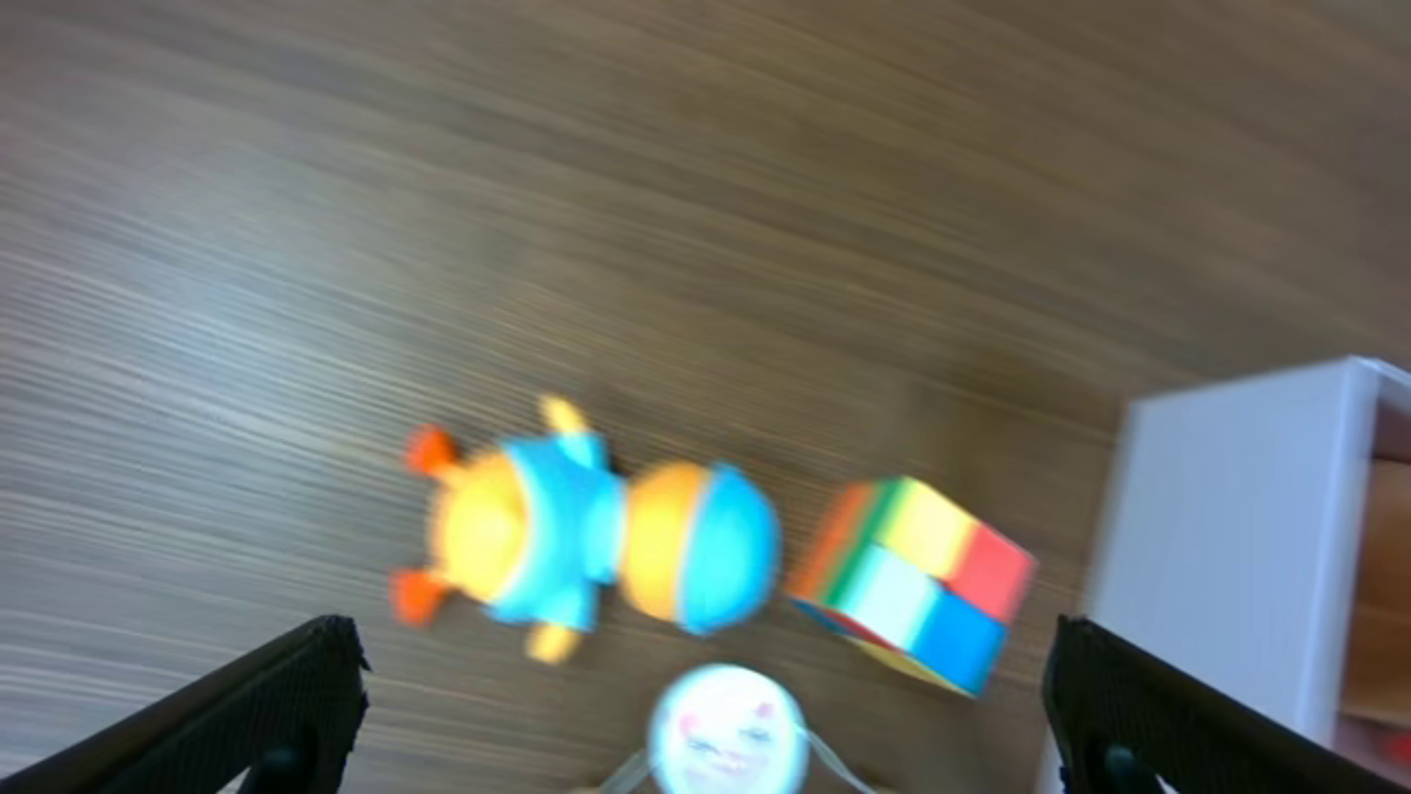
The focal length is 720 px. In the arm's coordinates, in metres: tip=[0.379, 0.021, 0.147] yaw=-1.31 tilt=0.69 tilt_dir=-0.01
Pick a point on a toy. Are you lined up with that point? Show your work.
Toy: pixel (585, 537)
Where the gripper would land if lowered straight down: (605, 589)
Offset right in the picture ≈ -0.008 m
Offset up in the picture ≈ 0.016 m
Picture right, in the arm's axes = (cos(yaw), sin(yaw)) = (cos(-1.31), sin(-1.31)) = (0.258, -0.966)
Picture up, in the arm's axes = (-sin(yaw), cos(yaw)) = (0.966, 0.258)
Move = offset right × picture right + offset up × picture up = -0.008 × (0.258, -0.966) + 0.016 × (0.966, 0.258) = (0.013, 0.012) m
Goal = tip + move = (0.379, 0.021) + (0.013, 0.012) = (0.392, 0.033) m
Length of the move = √(0.013² + 0.012²) = 0.018 m
Lined up (within 0.02 m)? 0.018 < 0.02, so yes
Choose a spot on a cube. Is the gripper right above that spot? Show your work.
Cube: pixel (916, 583)
Where the gripper would land if lowered straight down: (605, 589)
Offset right in the picture ≈ 0.094 m
Offset up in the picture ≈ 0.003 m
Picture right, in the arm's axes = (cos(yaw), sin(yaw)) = (cos(-1.31), sin(-1.31)) = (0.258, -0.966)
Picture up, in the arm's axes = (-sin(yaw), cos(yaw)) = (0.966, 0.258)
Move = offset right × picture right + offset up × picture up = 0.094 × (0.258, -0.966) + 0.003 × (0.966, 0.258) = (0.027, -0.090) m
Goal = tip + move = (0.379, 0.021) + (0.027, -0.090) = (0.406, -0.069) m
Length of the move = √(0.027² + (-0.090)²) = 0.094 m
Lined up (within 0.02 m)? 0.094 ≥ 0.02, so no
